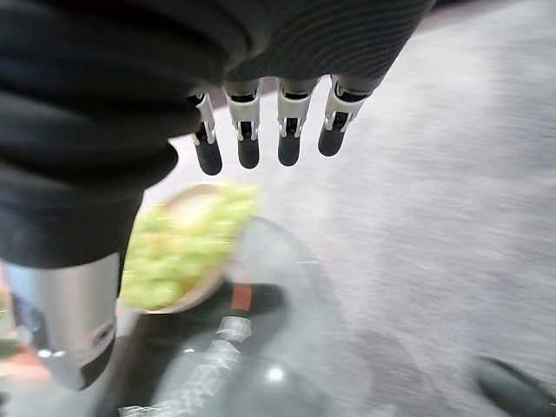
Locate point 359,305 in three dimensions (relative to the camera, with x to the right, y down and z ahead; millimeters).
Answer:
(222, 192, 654)

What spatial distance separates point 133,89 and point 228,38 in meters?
0.025

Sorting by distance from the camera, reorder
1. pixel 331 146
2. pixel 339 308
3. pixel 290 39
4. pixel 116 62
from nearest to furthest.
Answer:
pixel 116 62 < pixel 290 39 < pixel 331 146 < pixel 339 308

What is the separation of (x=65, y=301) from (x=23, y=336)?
0.018 meters

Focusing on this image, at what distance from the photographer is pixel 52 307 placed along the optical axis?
0.060 m

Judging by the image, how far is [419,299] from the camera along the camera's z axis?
60.3 cm

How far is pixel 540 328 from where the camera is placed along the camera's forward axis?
1.601 ft

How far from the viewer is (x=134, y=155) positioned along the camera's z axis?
2.32 inches

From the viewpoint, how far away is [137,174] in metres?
0.061

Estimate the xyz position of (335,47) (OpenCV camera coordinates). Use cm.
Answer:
(2.2, -5.5, 8.6)

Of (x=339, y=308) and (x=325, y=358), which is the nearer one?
(x=325, y=358)

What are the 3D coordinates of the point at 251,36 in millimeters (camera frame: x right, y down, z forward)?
(-3, -45, 67)

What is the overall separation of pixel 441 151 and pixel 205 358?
764 mm

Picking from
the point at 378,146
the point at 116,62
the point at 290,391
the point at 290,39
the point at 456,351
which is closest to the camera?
the point at 116,62

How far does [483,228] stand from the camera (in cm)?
60.7

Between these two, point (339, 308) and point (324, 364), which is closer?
point (324, 364)

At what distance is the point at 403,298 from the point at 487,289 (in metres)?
0.155

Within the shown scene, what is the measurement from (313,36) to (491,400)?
2.160 ft

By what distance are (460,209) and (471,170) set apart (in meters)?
0.113

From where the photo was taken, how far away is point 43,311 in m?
0.060

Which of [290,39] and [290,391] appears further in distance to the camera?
[290,391]

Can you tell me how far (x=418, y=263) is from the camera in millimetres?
635

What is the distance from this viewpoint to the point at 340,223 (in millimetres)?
777
